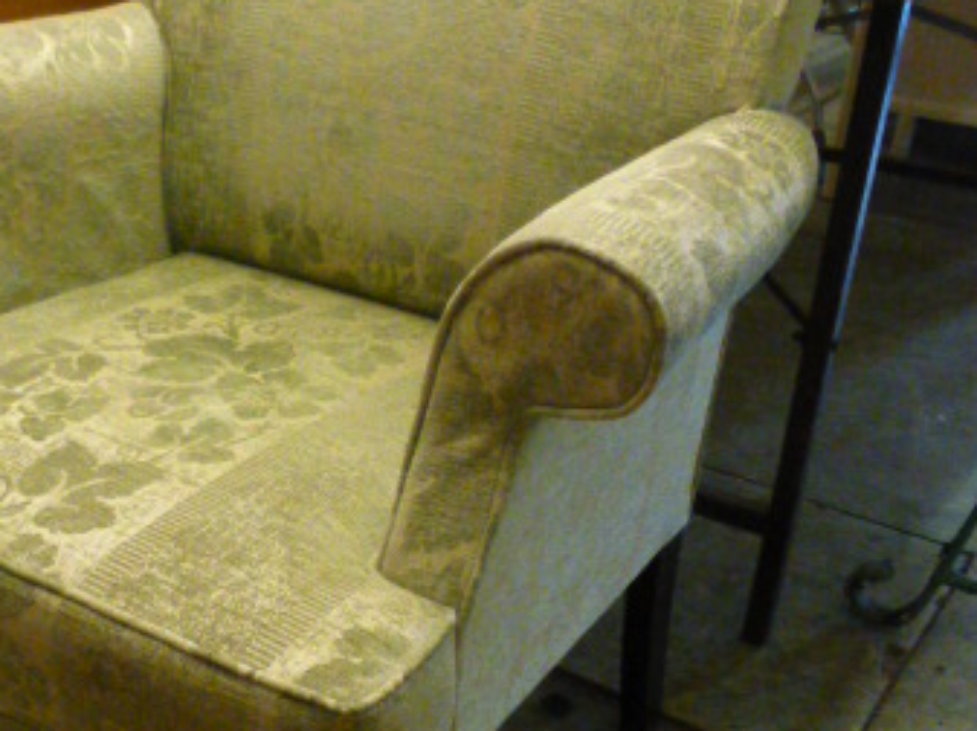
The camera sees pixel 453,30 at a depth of 1.47 metres.
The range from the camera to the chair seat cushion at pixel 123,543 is 1.20 metres.
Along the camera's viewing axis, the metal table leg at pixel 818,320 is 1.74 metres out.
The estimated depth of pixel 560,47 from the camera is 1.42 metres.
